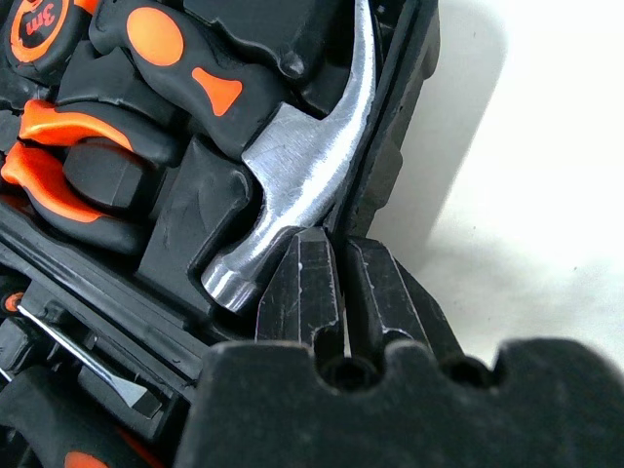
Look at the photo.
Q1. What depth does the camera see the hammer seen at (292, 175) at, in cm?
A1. The hammer seen at (292, 175) is at a depth of 11.3 cm.

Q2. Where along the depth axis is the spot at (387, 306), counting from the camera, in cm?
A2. The camera is separated from the spot at (387, 306) by 7.1 cm.

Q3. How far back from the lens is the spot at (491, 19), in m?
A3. The camera sees the spot at (491, 19) at a depth of 0.119 m.

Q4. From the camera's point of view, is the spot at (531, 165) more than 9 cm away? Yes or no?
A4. Yes.

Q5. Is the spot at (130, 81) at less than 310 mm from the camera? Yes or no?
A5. Yes.

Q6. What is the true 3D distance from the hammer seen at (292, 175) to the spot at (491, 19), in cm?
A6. The estimated distance from the spot at (491, 19) to the hammer seen at (292, 175) is 7.8 cm.

